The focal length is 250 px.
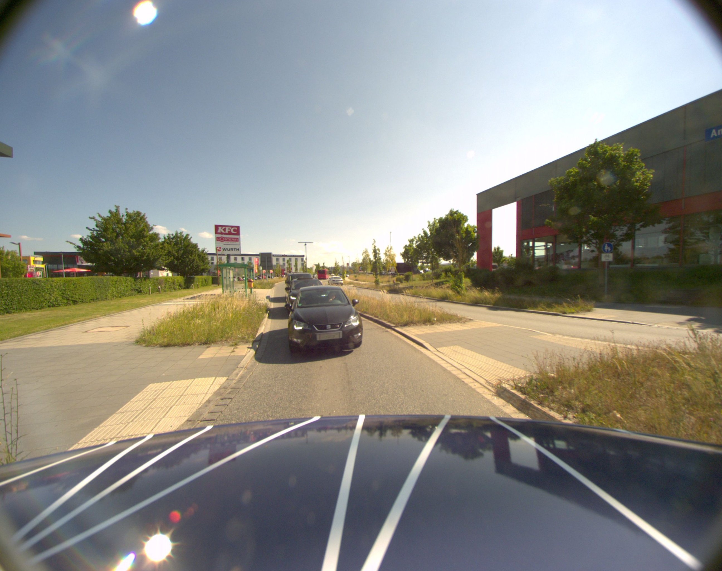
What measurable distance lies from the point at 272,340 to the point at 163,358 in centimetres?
261

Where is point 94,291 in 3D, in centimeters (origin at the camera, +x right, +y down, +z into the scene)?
(-1534, 17, 1454)

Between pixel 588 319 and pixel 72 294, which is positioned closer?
pixel 588 319

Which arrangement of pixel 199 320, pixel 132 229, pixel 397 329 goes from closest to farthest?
pixel 397 329
pixel 199 320
pixel 132 229

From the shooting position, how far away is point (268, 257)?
51.0 metres

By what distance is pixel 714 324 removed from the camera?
8148 millimetres

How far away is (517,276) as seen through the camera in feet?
66.4

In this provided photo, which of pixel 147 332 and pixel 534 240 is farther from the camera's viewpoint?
pixel 534 240

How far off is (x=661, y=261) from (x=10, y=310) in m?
38.4

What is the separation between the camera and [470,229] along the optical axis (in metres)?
26.6

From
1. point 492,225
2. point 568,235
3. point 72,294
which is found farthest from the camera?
point 492,225

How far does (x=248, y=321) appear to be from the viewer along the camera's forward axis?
863 centimetres

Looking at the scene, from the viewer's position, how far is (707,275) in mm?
13873

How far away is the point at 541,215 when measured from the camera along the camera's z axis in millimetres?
25832

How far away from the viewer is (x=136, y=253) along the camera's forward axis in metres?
18.8

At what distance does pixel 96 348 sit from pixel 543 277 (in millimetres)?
24435

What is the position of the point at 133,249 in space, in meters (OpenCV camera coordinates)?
(-16.74, -2.86, 18.55)

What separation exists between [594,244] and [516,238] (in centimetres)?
1338

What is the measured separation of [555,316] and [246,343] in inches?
455

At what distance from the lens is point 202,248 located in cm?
3033

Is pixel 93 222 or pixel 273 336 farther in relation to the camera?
pixel 93 222

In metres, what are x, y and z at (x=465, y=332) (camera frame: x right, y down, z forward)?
(2.97, 1.29, 7.34)

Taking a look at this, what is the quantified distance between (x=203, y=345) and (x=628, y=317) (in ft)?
47.6
